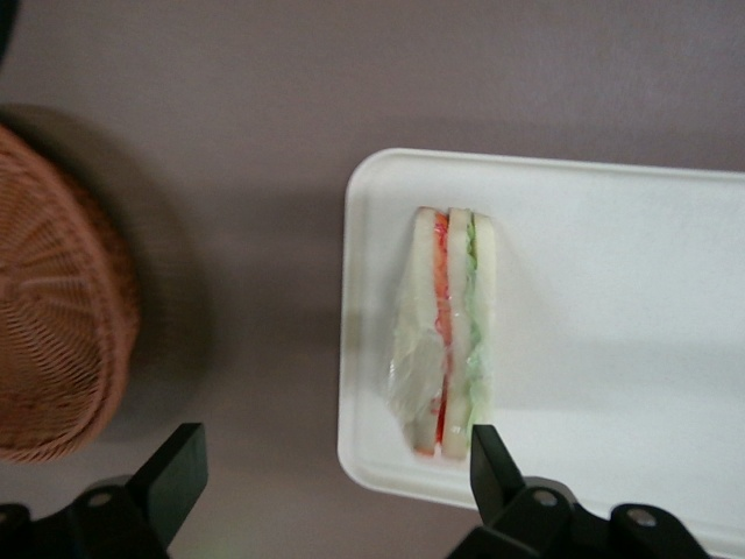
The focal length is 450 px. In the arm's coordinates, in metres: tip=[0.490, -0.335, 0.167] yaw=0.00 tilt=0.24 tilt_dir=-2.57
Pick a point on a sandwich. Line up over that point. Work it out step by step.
Sandwich: pixel (449, 333)
Spot straight below the gripper: (401, 298)
Error right in the image ≈ 0.035 m
Error up in the image ≈ -0.005 m
Image right, in the arm's axes = (cos(yaw), sin(yaw)) = (cos(0.00), sin(0.00)) = (1.000, 0.000)
Image up, in the arm's axes = (-sin(yaw), cos(yaw)) = (0.000, 1.000)
Move = error right × image right + error up × image up = 0.035 × (1.000, 0.000) + (-0.005) × (0.000, 1.000) = (0.035, -0.005) m
New position = tip + move = (0.490, -0.335) + (0.035, -0.005) = (0.525, -0.340) m
Distance to move = √(0.035² + (-0.005)²) = 0.035 m
Lined up before moving (within 0.02 m)? 0.035 ≥ 0.02, so no
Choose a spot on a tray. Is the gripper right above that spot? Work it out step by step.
Tray: pixel (607, 290)
Spot straight below the gripper: (401, 298)
Error right in the image ≈ 0.133 m
Error up in the image ≈ 0.007 m
Image right, in the arm's axes = (cos(yaw), sin(yaw)) = (cos(0.00), sin(0.00)) = (1.000, 0.000)
Image up, in the arm's axes = (-sin(yaw), cos(yaw)) = (0.000, 1.000)
Move = error right × image right + error up × image up = 0.133 × (1.000, 0.000) + 0.007 × (0.000, 1.000) = (0.133, 0.007) m
New position = tip + move = (0.490, -0.335) + (0.133, 0.007) = (0.623, -0.328) m
Distance to move = √(0.133² + 0.007²) = 0.133 m
Lined up (within 0.02 m)? 0.133 ≥ 0.02, so no
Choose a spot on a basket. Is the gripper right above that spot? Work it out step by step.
Basket: pixel (54, 316)
Spot straight below the gripper: (401, 298)
Error right in the image ≈ -0.287 m
Error up in the image ≈ -0.032 m
Image right, in the arm's axes = (cos(yaw), sin(yaw)) = (cos(0.00), sin(0.00)) = (1.000, 0.000)
Image up, in the arm's axes = (-sin(yaw), cos(yaw)) = (0.000, 1.000)
Move = error right × image right + error up × image up = -0.287 × (1.000, 0.000) + (-0.032) × (0.000, 1.000) = (-0.287, -0.032) m
New position = tip + move = (0.490, -0.335) + (-0.287, -0.032) = (0.203, -0.367) m
Distance to move = √((-0.287)² + (-0.032)²) = 0.289 m
Lined up (within 0.02 m)? 0.289 ≥ 0.02, so no
